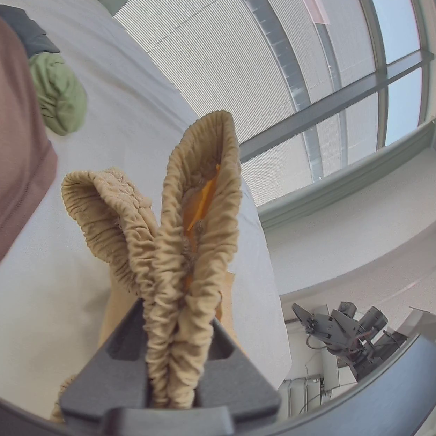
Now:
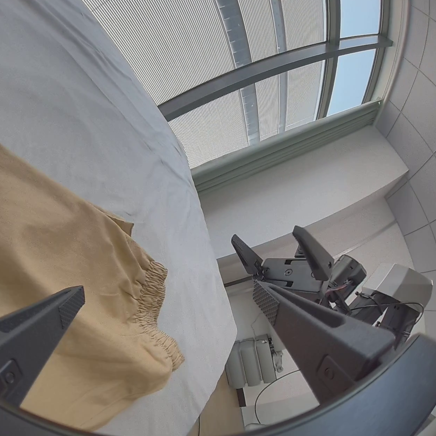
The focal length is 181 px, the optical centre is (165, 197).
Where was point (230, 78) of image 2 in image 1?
[293, 121]
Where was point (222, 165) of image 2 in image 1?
[287, 203]
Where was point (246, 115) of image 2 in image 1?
[309, 154]
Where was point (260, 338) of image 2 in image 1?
[312, 377]
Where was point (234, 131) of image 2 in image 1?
[298, 170]
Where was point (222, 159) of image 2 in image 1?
[287, 197]
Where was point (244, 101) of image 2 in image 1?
[306, 141]
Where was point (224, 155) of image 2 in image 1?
[289, 192]
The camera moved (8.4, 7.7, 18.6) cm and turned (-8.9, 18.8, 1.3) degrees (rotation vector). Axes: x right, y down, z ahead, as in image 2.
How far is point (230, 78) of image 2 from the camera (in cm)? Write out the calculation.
In image 1: (293, 121)
Lens distortion: too large to triangulate
Depth ~ 116.0 cm
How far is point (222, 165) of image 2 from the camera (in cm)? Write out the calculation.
In image 1: (287, 203)
Lens distortion: too large to triangulate
Depth ~ 173.4 cm
